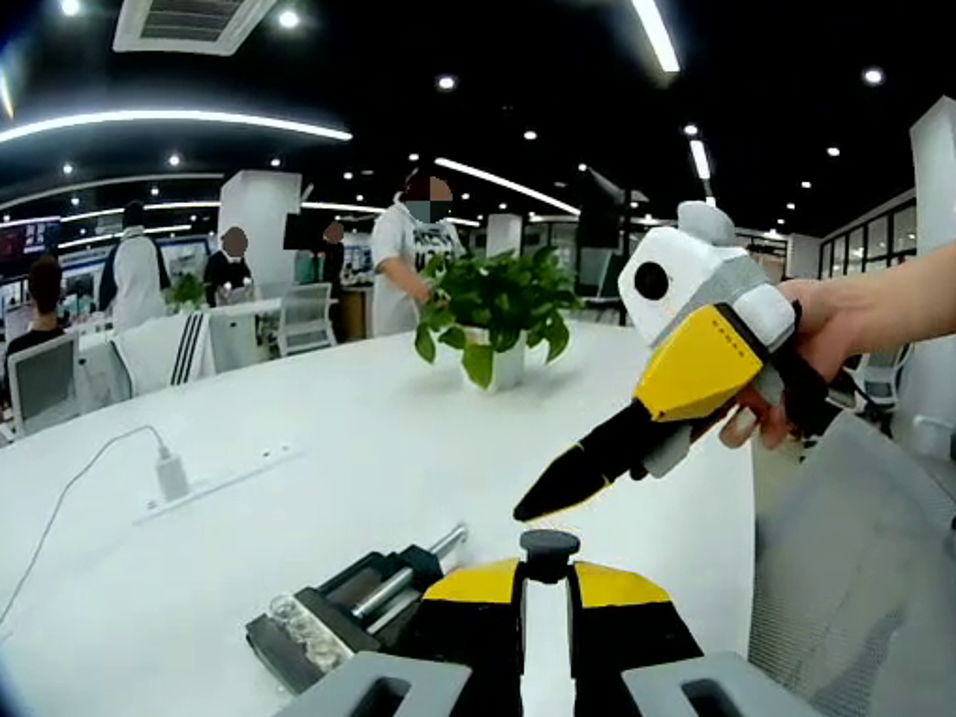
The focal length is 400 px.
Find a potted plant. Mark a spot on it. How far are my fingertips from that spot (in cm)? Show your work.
Where the fingertips would meet: pixel (548, 579), depth: about 11.6 cm
Potted plant: pixel (496, 305), depth: about 72.3 cm
Forward = object depth - fingertip depth = 72.3 - 11.6 = 60.7 cm
Right of the fingertips: about -7.9 cm
Down from the fingertips: about -22.3 cm
Total distance = sqrt(forward^2 + right^2 + down^2) = sqrt(60.7^2 + (-7.9)^2 + (-22.3)^2) = 65.1 cm
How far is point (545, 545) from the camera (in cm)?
11.6
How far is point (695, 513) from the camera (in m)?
0.414
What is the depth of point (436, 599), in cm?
8.2
